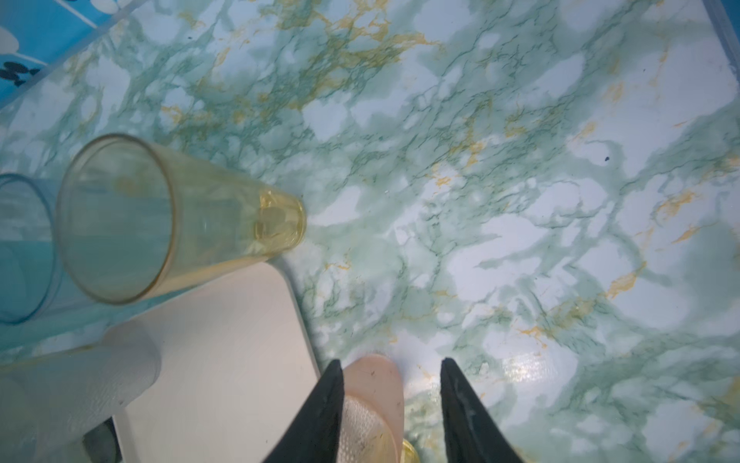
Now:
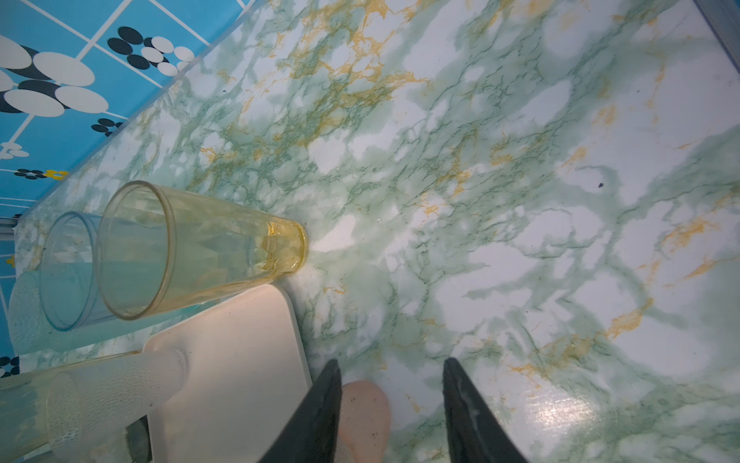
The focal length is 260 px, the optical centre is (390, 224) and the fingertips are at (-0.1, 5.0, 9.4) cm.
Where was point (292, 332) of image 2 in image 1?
[292, 312]
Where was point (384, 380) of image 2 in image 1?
[394, 352]
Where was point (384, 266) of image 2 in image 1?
[393, 239]
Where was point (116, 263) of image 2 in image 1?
[87, 239]
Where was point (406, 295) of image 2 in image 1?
[416, 268]
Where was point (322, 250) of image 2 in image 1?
[323, 224]
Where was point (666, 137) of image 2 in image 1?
[665, 114]
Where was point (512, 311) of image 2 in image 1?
[522, 279]
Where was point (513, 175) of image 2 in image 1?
[526, 147]
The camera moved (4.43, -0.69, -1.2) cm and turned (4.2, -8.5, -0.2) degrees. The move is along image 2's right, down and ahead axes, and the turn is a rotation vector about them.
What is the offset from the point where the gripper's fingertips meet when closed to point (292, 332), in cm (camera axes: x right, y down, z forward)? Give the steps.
In image 1: (292, 312)
Lens distortion: small
With the camera's turn undone = (292, 312) rotated by (-4.2, 8.5, 0.2) degrees = (332, 329)
Parallax in x = 332 − 292 = 40 px
Pixels from centre = 332 − 390 = -58 px
Depth = (focal length × move right − pixels from centre × move ahead) / parallax = (260 × 4.43 − (-58) × (-1.2)) / 40 = (1151.8 − 69.6) / 40 = 1082.2 / 40 = 27.1 cm
Right of the camera ≈ -10.2 cm
Down from the camera ≈ 10.6 cm
From the fingertips = (right, down, depth) − fingertips = (-10.2, 10.6, 27.1) − (-0.1, 5.0, 9.4) = (-10.1, 5.6, 17.7) cm
Between the fingers? no
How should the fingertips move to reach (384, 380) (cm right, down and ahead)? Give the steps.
In image 1: (394, 352)
Lens distortion: small
With the camera's turn undone = (394, 352) rotated by (-4.2, 8.5, 0.2) degrees = (433, 379)
Parallax in x = 433 − 384 = 49 px
Pixels from centre = 433 − 390 = 43 px
Depth = (focal length × move right − pixels from centre × move ahead) / parallax = (260 × 4.43 − 43 × (-1.2)) / 49 = (1151.8 − (-51.6)) / 49 = 1203.4 / 49 = 24.6 cm
Right of the camera ≈ -0.6 cm
Down from the camera ≈ 13.9 cm
From the fingertips = (right, down, depth) − fingertips = (-0.6, 13.9, 24.6) − (-0.1, 5.0, 9.4) = (-0.5, 8.9, 15.2) cm
Between the fingers? no
